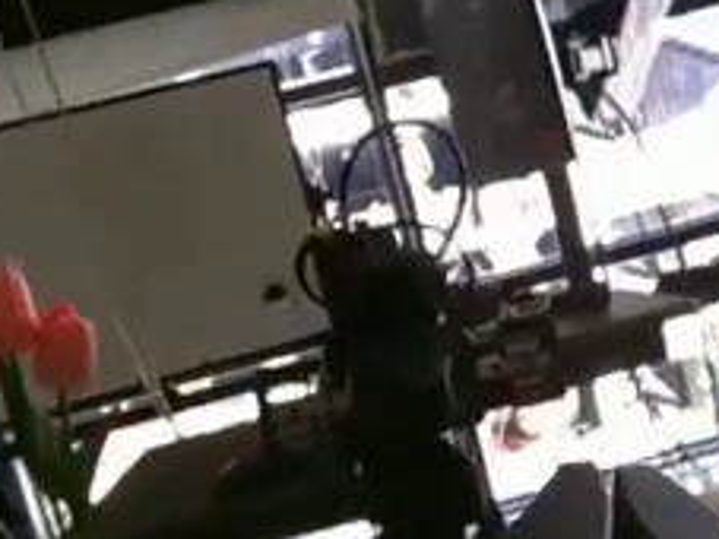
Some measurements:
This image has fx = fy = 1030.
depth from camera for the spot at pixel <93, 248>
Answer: The depth is 11.1 feet.
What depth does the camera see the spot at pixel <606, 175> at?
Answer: 12.8 feet from the camera.
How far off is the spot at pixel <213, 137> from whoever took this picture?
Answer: 11.2 feet or so.
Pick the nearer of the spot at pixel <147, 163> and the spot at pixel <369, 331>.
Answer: The spot at pixel <369, 331> sits closer.
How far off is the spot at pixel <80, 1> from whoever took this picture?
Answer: 12.6 feet, roughly.
